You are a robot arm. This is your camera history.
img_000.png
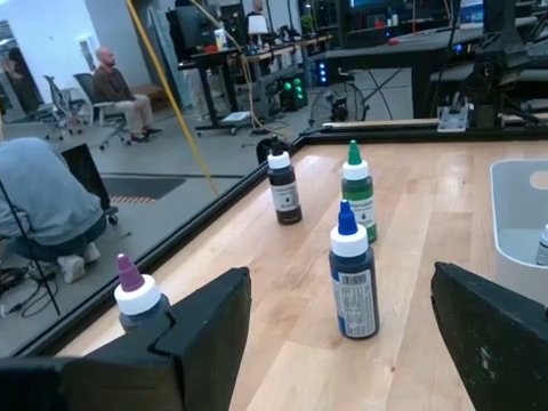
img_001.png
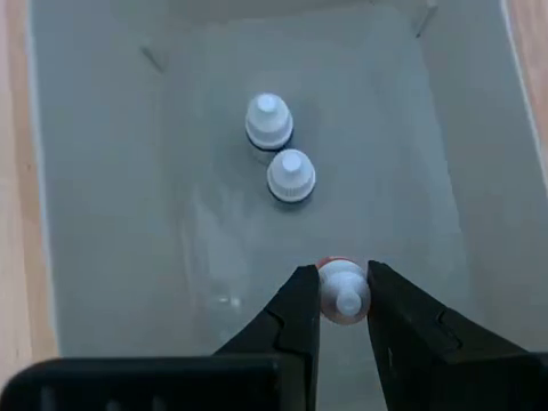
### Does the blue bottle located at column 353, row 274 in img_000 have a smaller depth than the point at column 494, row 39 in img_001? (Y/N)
N

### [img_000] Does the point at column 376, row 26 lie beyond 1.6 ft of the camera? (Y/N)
Y

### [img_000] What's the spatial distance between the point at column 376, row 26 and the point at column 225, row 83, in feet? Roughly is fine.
11 ft

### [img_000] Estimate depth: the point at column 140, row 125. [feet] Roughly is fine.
15 ft

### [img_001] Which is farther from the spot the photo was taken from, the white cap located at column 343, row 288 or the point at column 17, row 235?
the point at column 17, row 235

